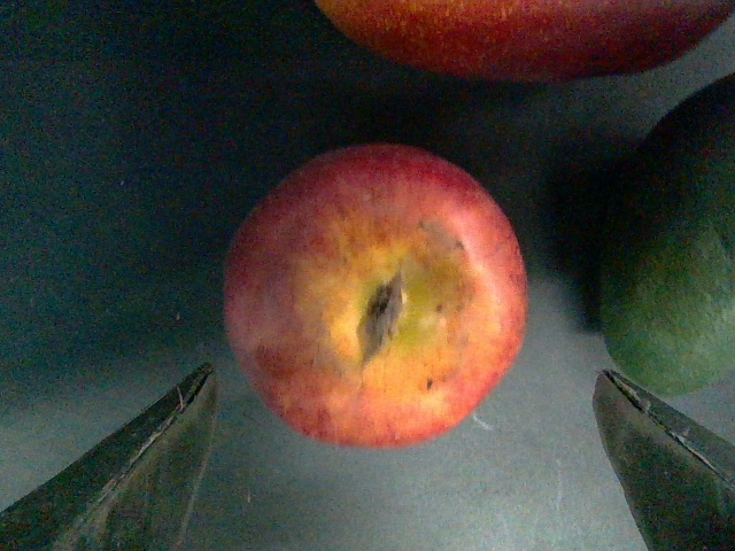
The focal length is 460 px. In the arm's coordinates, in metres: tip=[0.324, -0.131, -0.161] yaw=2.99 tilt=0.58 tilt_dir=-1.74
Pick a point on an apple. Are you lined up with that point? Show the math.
Apple: at (376, 292)
Where the gripper would land: (403, 383)
Gap right in the image ≈ -0.007 m
Gap up in the image ≈ 0.019 m
Image right, in the arm's axes = (cos(yaw), sin(yaw)) = (cos(2.99), sin(2.99)) = (-0.989, 0.151)
Image up, in the arm's axes = (-sin(yaw), cos(yaw)) = (-0.151, -0.989)
Move = gap right × image right + gap up × image up = -0.007 × (-0.989, 0.151) + 0.019 × (-0.151, -0.989) = (0.004, -0.020) m
Target = tip + move = (0.324, -0.131) + (0.004, -0.020) = (0.328, -0.151) m
Distance to move = √(0.004² + (-0.020)²) = 0.02040 m
Lined up (within 0.02 m)? 0.02040 ≥ 0.02, so no
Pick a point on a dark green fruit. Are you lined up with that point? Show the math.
Dark green fruit: at (679, 254)
Where the gripper would land: (403, 383)
Gap right in the image ≈ 0.062 m
Gap up in the image ≈ 0.030 m
Image right, in the arm's axes = (cos(yaw), sin(yaw)) = (cos(2.99), sin(2.99)) = (-0.989, 0.151)
Image up, in the arm's axes = (-sin(yaw), cos(yaw)) = (-0.151, -0.989)
Move = gap right × image right + gap up × image up = 0.062 × (-0.989, 0.151) + 0.030 × (-0.151, -0.989) = (-0.066, -0.020) m
Target = tip + move = (0.324, -0.131) + (-0.066, -0.020) = (0.258, -0.151) m
Distance to move = √((-0.066)² + (-0.020)²) = 0.069 m
Lined up (within 0.02 m)? 0.069 ≥ 0.02, so no
